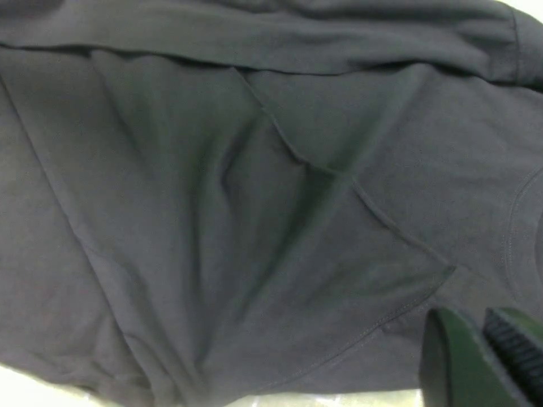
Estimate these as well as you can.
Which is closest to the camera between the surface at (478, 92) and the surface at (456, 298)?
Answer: surface at (456, 298)
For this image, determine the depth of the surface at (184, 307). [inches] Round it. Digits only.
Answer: 13
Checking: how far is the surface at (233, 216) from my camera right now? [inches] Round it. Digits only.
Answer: 14
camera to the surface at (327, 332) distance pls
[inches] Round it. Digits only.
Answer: 14
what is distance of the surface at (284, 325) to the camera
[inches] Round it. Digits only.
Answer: 14
